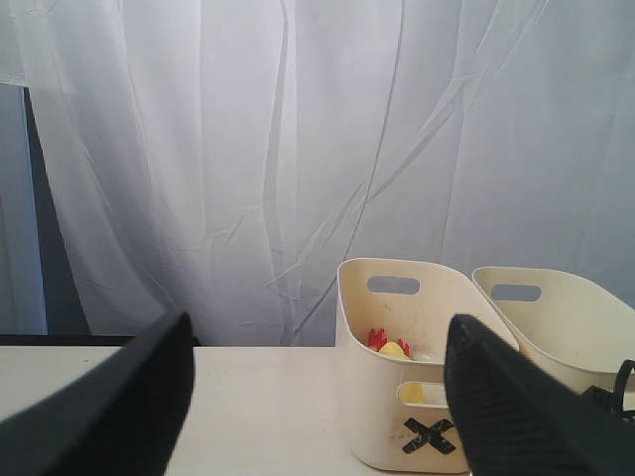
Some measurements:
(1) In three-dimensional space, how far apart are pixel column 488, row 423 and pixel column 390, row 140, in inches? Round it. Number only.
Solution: 27
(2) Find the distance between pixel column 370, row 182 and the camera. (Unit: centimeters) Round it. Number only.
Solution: 79
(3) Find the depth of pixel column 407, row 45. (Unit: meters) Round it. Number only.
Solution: 0.72
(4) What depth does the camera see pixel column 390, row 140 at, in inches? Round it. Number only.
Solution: 30
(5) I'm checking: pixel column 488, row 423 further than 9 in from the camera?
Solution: nope
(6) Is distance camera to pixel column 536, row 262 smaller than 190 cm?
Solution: yep
